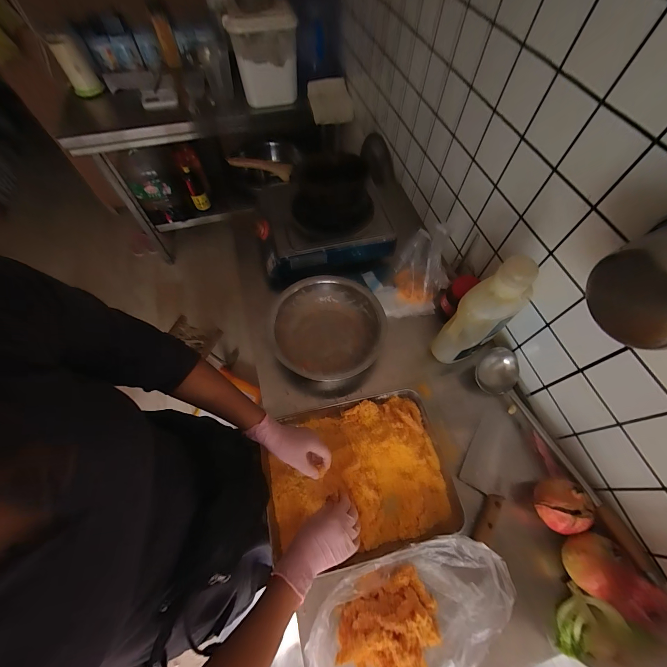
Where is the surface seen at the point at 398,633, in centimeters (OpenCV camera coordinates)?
(10.2, 47.3, 46.5)

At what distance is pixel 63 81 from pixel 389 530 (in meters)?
1.93

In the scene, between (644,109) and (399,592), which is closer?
(644,109)

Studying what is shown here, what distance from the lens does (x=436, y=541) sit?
51.0 centimetres

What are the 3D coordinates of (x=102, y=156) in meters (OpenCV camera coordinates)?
(-0.957, -0.733, 1.223)

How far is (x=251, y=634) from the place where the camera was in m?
0.37

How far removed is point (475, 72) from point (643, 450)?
31.98 inches

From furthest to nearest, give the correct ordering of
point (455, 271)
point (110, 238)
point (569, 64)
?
point (110, 238) → point (455, 271) → point (569, 64)

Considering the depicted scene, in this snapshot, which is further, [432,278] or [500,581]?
[432,278]

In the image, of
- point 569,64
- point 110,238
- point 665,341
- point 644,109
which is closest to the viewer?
point 665,341

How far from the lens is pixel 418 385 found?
0.71m

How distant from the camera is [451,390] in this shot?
0.74 meters

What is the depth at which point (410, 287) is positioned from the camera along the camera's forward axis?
0.80 m

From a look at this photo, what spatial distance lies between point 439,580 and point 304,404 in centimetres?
40.9

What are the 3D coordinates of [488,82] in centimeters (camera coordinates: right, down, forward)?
(33.1, -53.8, 63.2)

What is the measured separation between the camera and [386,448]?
0.61m

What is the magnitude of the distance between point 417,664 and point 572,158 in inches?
33.34

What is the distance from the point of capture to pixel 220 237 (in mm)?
1746

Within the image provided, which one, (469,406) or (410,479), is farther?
(469,406)

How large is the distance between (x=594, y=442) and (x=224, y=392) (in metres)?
0.68

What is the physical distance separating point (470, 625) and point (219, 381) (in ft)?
1.86

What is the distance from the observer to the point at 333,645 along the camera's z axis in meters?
0.48

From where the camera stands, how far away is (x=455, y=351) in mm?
667
